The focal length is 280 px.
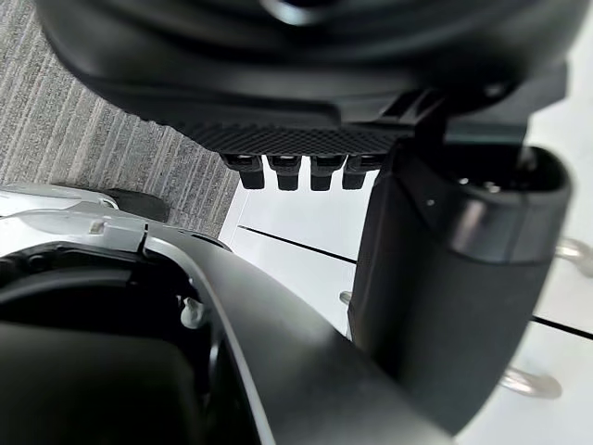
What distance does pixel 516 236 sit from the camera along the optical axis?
0.158ft

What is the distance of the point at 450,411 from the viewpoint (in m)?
0.063

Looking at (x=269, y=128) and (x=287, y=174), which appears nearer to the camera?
(x=269, y=128)

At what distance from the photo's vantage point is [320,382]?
5.1 centimetres

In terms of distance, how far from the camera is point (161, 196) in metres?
0.551

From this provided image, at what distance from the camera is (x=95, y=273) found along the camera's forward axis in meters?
0.097

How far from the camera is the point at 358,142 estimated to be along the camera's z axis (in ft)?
0.232

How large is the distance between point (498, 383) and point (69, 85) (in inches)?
26.11

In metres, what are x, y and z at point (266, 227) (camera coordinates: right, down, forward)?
(-0.076, -0.016, 0.453)

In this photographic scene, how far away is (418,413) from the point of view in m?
0.050

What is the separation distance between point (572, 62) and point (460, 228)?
20.5cm

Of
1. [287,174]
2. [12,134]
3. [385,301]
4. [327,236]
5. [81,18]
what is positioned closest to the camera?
[81,18]

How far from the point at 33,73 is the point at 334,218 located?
54.8cm

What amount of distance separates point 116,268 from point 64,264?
0.055 feet

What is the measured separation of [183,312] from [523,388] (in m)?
0.160

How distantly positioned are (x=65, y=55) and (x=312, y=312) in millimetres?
67

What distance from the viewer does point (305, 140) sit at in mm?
75

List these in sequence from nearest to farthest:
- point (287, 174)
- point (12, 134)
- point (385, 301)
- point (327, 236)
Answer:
point (385, 301), point (287, 174), point (327, 236), point (12, 134)

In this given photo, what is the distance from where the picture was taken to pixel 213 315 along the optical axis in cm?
6.0

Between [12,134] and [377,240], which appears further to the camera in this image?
[12,134]

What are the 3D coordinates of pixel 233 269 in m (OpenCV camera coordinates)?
(-0.023, 0.010, 0.081)

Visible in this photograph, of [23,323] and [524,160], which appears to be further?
[23,323]

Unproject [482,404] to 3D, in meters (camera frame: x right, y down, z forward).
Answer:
(0.039, 0.039, 0.064)
